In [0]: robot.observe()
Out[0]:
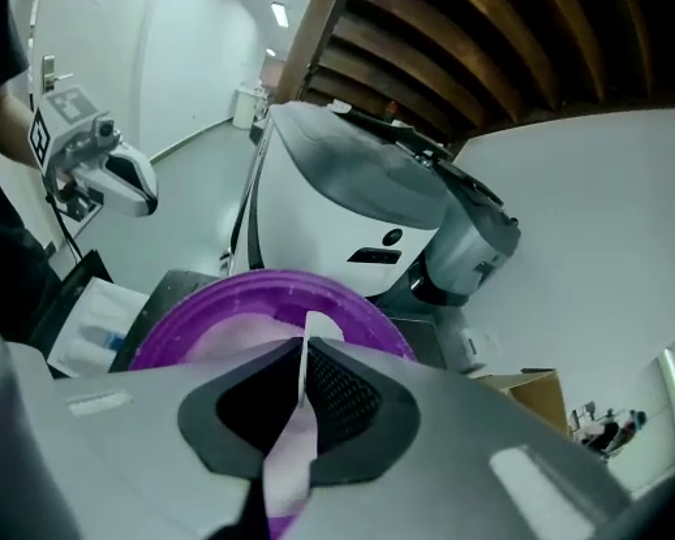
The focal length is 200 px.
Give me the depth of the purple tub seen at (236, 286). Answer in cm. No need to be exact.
12 centimeters
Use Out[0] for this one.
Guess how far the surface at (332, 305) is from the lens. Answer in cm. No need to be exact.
15 centimeters
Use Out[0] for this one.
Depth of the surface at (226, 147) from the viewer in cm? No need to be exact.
225 centimeters
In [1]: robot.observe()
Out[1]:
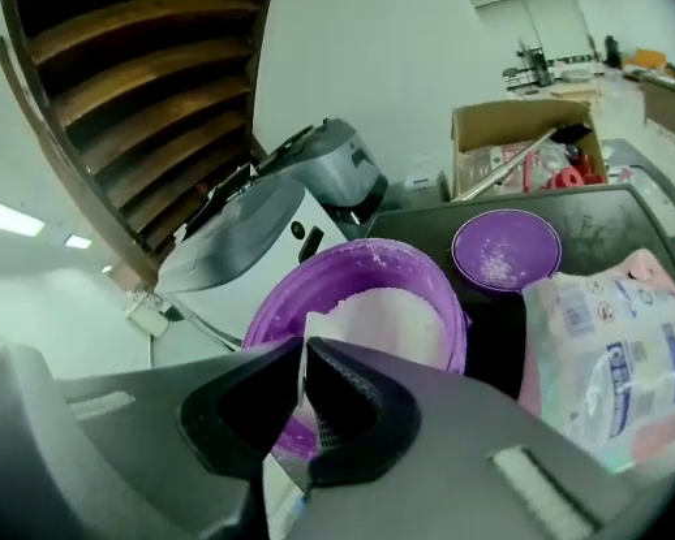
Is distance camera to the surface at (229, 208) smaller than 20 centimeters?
No
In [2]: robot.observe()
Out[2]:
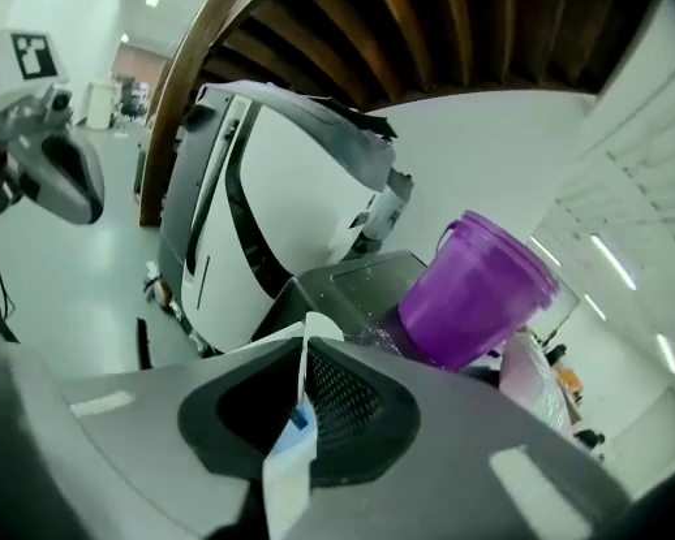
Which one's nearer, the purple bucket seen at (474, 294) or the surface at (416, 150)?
The purple bucket seen at (474, 294)
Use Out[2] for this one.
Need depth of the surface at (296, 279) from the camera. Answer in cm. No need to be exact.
22 centimeters
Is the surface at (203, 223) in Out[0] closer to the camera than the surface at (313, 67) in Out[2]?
No
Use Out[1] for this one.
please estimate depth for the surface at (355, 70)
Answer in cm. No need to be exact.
77 centimeters
